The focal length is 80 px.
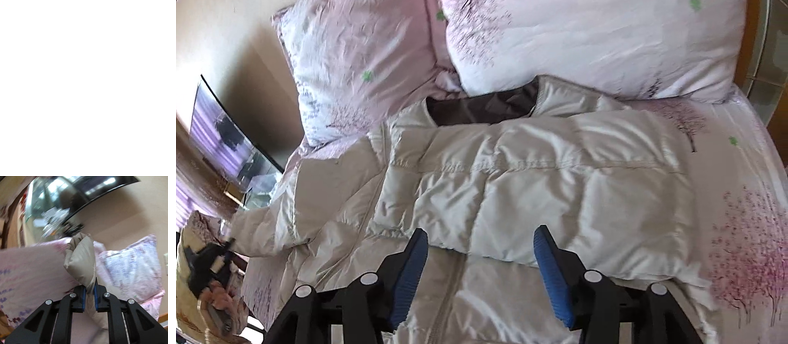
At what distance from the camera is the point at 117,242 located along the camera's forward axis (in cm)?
56.1

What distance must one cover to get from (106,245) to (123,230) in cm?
18.2

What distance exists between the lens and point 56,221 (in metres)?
0.522

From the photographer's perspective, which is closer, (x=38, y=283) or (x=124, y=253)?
(x=38, y=283)

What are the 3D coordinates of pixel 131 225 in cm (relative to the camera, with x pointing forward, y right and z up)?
(47.5, 35.1, 26.0)

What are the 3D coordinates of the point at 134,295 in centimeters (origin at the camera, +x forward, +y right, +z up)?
(41.6, 33.5, -23.9)

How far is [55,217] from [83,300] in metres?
0.589

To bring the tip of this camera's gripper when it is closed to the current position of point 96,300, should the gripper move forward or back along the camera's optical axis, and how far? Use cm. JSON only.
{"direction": "back", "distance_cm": 5.9}

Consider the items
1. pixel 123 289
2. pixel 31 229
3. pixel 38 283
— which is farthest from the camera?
pixel 31 229

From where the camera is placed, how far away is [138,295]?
16.32 inches

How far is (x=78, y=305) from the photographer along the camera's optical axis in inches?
2.65

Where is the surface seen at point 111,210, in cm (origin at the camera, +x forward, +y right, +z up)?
(51.0, 21.4, 39.1)

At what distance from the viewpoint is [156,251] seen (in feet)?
1.215

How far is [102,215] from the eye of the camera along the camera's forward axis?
1.837 feet

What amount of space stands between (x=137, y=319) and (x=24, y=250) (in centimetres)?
21.3

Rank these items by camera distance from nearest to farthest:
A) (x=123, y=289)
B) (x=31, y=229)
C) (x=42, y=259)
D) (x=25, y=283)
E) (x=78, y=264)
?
(x=78, y=264) → (x=25, y=283) → (x=42, y=259) → (x=123, y=289) → (x=31, y=229)

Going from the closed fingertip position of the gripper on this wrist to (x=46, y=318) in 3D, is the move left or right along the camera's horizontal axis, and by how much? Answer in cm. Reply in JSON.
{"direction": "left", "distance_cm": 4.0}

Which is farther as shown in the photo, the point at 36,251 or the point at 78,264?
the point at 36,251

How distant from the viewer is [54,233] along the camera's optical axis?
0.552 m

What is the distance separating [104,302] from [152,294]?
25.35 inches

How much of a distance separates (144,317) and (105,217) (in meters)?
0.661

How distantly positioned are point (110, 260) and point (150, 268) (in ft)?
0.931

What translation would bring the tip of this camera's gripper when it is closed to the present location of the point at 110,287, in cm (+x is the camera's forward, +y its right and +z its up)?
(17.5, 10.1, -7.9)

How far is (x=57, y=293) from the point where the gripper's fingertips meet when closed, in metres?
0.095

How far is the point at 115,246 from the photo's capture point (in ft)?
1.879

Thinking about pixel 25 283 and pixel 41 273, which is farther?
pixel 41 273

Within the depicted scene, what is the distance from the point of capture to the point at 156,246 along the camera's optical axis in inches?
15.22
